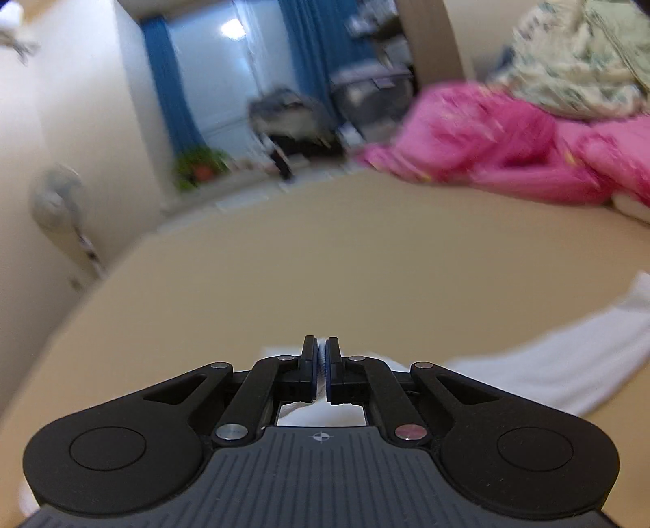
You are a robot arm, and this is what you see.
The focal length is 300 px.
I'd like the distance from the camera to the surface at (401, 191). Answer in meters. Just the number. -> 0.916
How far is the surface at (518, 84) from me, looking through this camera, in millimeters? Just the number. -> 683
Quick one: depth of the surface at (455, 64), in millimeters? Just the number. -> 1588
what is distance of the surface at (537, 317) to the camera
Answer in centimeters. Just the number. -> 32.1
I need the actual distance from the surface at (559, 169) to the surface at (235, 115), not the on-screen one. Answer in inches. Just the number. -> 91.3
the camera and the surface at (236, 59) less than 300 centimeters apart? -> Yes
